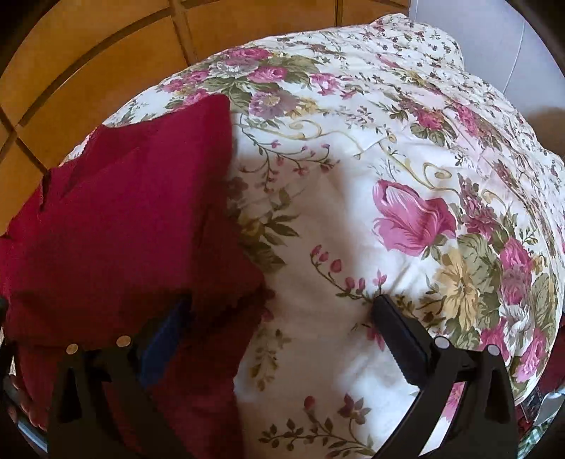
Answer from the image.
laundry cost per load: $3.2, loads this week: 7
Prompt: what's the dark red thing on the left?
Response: a folded piece of cloth, maybe a garment

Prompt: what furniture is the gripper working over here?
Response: It looks like a bed.

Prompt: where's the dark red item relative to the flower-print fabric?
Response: It's lying on top of the flower-print fabric.

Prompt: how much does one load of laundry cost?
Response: One load costs $3.2.

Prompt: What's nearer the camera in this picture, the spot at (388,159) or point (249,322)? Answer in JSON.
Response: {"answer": "point (249,322)"}

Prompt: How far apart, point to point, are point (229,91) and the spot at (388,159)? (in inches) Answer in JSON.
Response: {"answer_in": 7.3}

